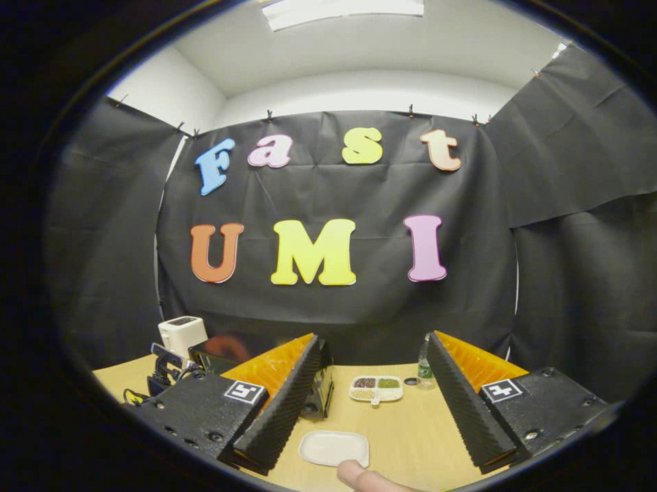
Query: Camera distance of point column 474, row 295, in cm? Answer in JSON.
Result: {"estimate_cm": 76.7}
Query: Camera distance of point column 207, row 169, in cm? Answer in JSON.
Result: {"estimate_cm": 103.6}
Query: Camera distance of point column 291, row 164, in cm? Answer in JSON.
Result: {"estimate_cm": 99.2}
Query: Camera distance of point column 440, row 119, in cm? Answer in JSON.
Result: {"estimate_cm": 94.7}
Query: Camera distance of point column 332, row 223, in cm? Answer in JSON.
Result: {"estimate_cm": 90.7}
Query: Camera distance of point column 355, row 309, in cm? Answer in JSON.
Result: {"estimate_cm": 82.7}
